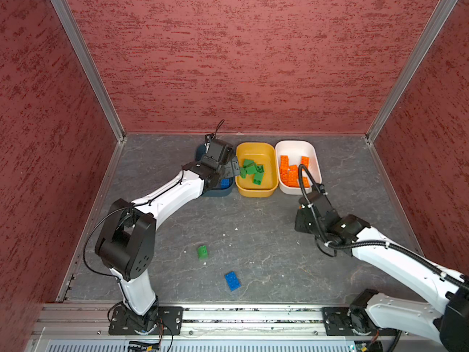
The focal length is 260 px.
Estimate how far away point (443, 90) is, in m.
0.850
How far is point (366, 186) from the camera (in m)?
1.064
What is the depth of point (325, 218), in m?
0.636
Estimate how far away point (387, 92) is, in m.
1.084
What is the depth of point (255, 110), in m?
1.162
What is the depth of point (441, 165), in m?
0.855
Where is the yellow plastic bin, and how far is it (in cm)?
(263, 154), 113.9 cm
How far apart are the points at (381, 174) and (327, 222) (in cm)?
65.8
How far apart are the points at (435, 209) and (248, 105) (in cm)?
77.7
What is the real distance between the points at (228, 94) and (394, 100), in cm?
69.3
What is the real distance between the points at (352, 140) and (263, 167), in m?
0.459
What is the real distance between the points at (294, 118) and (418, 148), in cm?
48.5
